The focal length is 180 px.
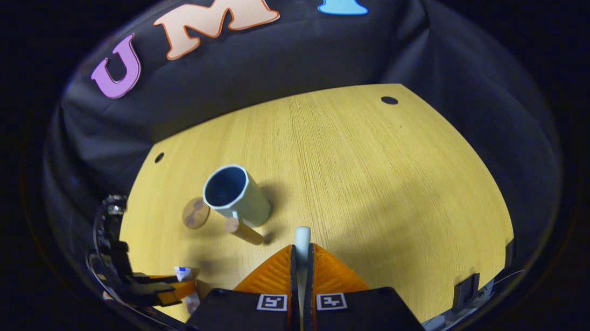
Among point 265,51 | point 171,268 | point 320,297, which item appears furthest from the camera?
point 265,51

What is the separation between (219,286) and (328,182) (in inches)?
11.50

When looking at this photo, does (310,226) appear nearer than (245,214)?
No

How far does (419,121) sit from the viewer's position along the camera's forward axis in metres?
0.355

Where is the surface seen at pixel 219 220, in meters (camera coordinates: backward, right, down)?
(-0.298, -0.149, 0.119)

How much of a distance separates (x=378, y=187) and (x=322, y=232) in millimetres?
130

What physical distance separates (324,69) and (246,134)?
341 millimetres

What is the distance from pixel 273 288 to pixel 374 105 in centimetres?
51.3

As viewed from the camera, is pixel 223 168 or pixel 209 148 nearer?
pixel 223 168

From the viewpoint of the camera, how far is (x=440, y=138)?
0.303 metres

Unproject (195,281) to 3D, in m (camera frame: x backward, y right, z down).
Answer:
(-0.205, -0.189, 0.236)

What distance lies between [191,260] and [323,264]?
0.988 feet

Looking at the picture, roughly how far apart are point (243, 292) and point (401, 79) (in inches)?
30.34

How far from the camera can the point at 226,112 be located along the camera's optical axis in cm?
56.3

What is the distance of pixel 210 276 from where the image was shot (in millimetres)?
220

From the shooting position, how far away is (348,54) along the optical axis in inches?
16.88

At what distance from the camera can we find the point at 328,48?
0.408 metres

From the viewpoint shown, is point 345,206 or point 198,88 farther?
point 198,88

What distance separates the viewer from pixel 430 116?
35.9 centimetres

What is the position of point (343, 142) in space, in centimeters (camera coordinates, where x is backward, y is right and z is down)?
(-35.7, 10.3, -5.6)

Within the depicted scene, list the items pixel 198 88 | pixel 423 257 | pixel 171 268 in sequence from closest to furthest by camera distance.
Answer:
1. pixel 423 257
2. pixel 171 268
3. pixel 198 88

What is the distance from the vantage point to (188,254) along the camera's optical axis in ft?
0.835

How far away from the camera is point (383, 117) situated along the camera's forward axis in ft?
1.268
